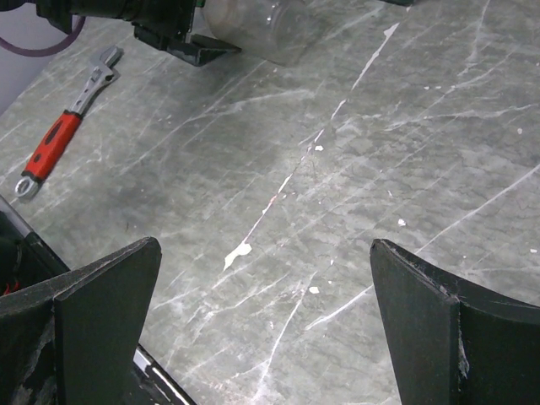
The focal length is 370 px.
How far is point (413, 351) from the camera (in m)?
0.102
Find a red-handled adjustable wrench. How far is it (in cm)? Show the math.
Position in the image: (52, 145)
Endpoints: (25, 198), (116, 46)
Size in pixels = sqrt((116 - 25)^2 + (198 - 46)^2) = 177 px
Physical size: about 25.1 cm
Distance from the camera = focal length * physical size / size in pixels = 370 * 25.1 / 177 = 52.5 cm
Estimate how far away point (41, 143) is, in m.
0.495
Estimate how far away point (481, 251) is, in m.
0.286
